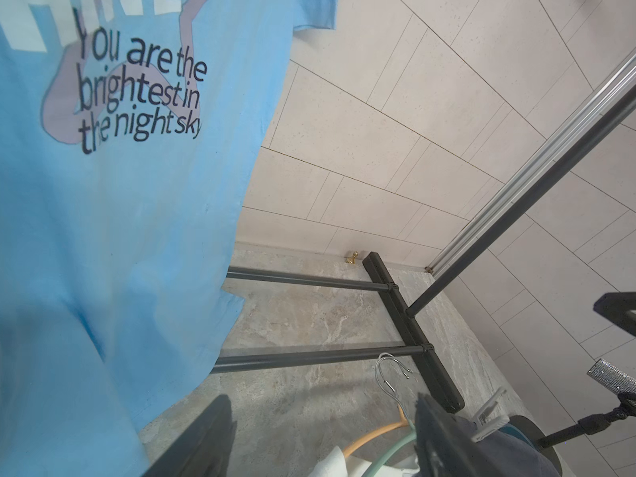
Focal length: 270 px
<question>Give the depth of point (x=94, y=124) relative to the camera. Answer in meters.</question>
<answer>0.175 m</answer>
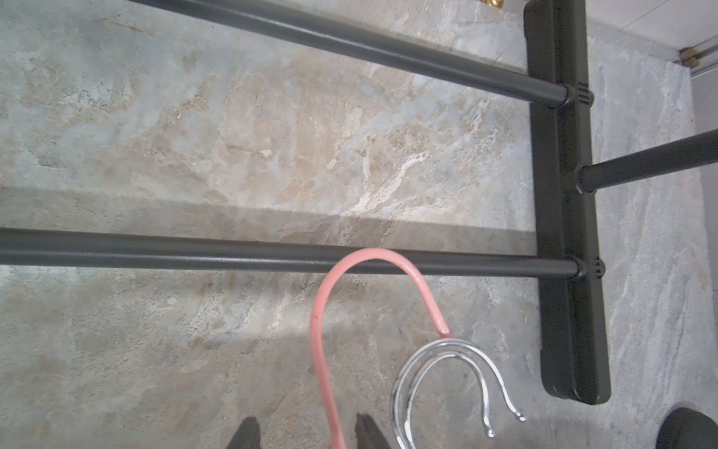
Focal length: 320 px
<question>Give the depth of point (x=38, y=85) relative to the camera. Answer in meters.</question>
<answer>0.170 m</answer>
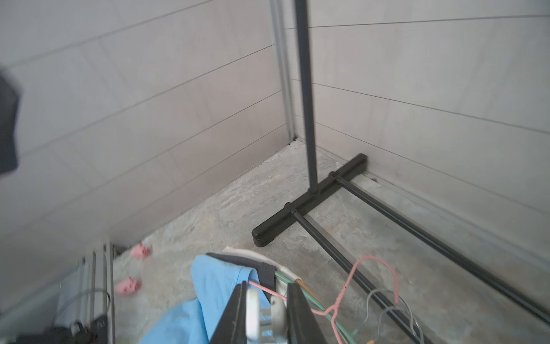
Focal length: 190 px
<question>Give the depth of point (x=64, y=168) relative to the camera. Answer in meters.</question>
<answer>0.471 m</answer>
